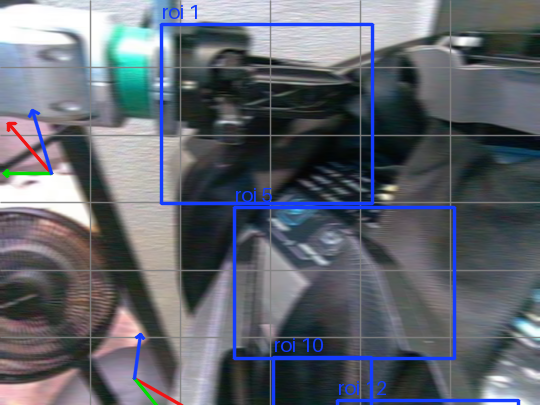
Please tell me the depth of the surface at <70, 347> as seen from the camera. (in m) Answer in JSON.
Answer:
{"answer_m": 0.630}
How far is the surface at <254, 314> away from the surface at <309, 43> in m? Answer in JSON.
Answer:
{"answer_m": 0.532}
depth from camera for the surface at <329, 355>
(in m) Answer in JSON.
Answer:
{"answer_m": 0.110}
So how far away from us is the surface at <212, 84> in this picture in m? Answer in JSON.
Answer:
{"answer_m": 0.169}
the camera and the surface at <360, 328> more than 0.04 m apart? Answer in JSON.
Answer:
{"answer": true}
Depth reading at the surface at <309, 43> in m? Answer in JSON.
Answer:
{"answer_m": 0.531}
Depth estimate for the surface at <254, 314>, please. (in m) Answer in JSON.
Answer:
{"answer_m": 0.078}
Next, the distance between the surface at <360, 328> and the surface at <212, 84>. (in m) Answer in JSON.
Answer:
{"answer_m": 0.133}
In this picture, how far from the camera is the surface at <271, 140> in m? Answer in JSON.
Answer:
{"answer_m": 0.215}
